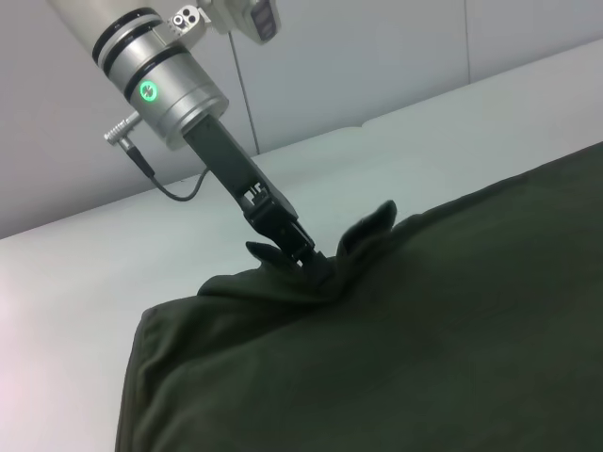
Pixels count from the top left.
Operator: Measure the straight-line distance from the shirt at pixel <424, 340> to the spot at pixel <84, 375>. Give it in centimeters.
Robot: Estimated: 27.2 cm.
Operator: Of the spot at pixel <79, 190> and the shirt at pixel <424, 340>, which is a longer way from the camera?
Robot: I'd go with the spot at pixel <79, 190>.
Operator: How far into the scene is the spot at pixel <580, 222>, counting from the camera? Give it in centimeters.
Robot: That's 50.3 cm.
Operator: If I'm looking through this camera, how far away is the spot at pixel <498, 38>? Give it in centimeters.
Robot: The depth is 96.7 cm.
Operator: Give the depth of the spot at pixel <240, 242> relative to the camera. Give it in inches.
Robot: About 24.2 in.
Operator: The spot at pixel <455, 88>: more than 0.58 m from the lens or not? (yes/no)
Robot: Yes.
